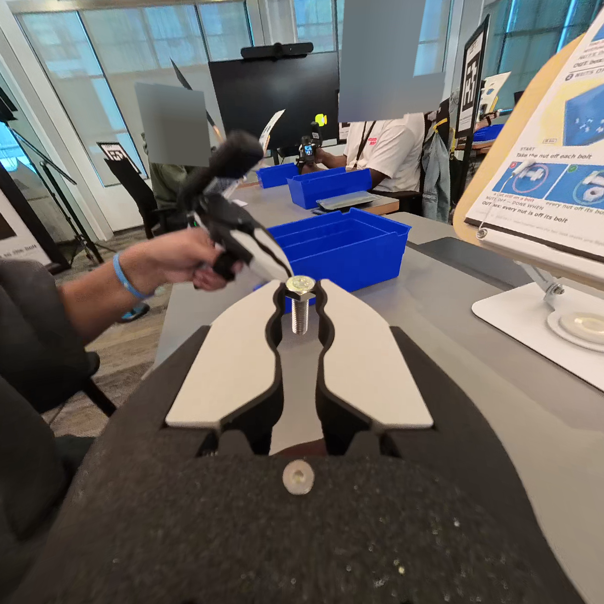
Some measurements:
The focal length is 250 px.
What's the depth to pixel x=313, y=289 (cm)? Just the number.
13.6
Tell me the distance between the camera and pixel x=581, y=23. [cm] Just the number.
467.6
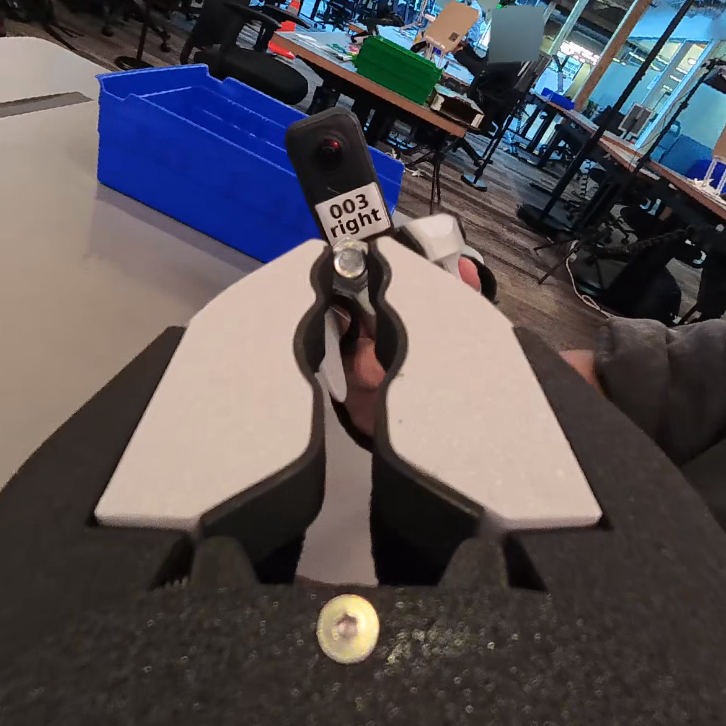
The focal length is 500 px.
What's the depth to pixel x=75, y=452 (cm)? Just the number.
7.3
Tell me the distance between the camera and pixel x=64, y=375. [cm] Just the number.
30.6
